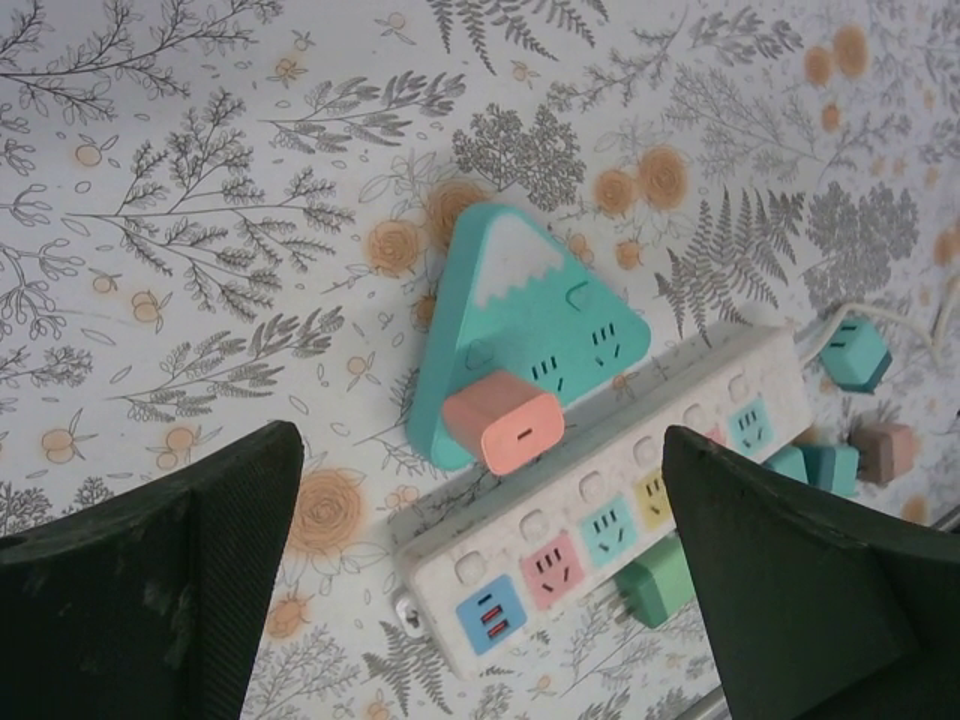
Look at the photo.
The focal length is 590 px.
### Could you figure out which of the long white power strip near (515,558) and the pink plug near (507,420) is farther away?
long white power strip

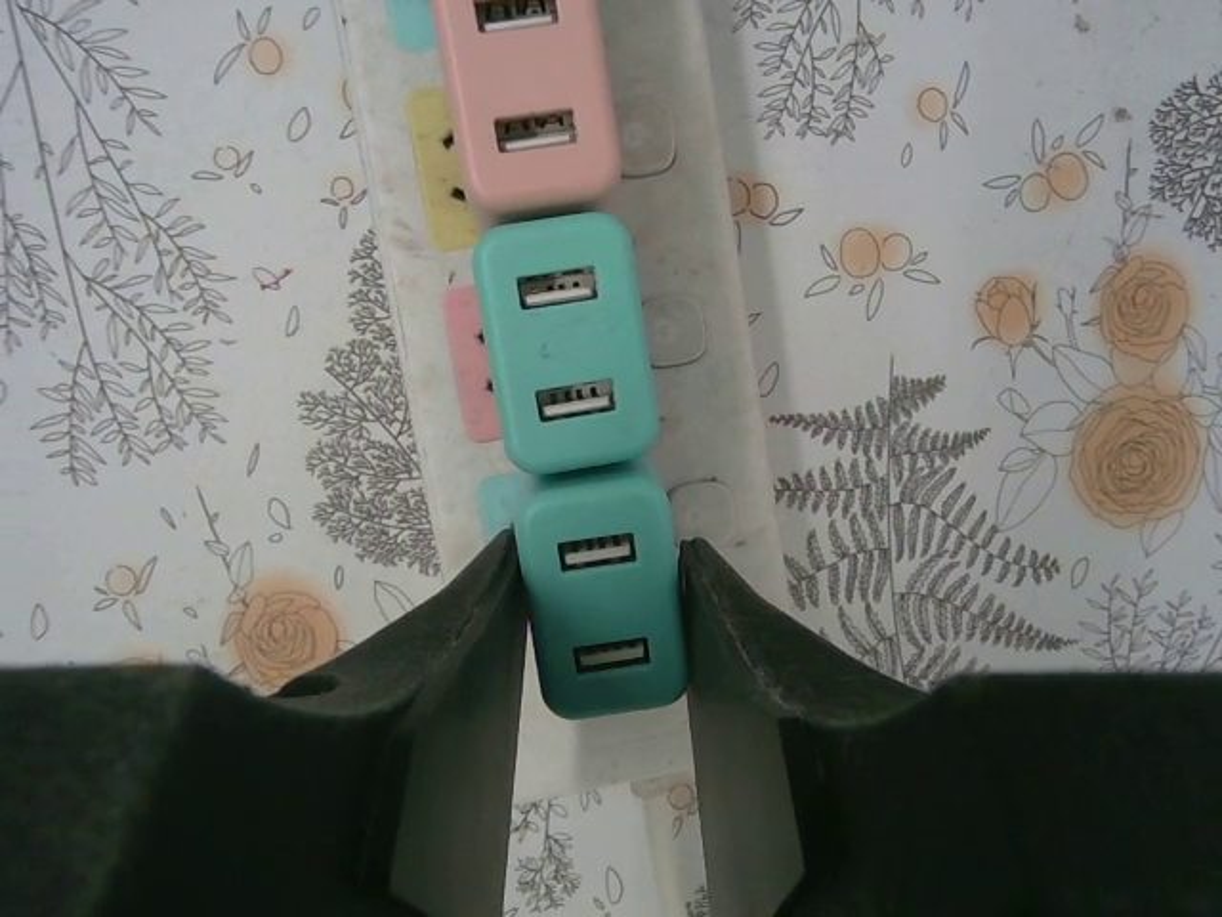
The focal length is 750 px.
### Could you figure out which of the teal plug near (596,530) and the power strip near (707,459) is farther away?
power strip

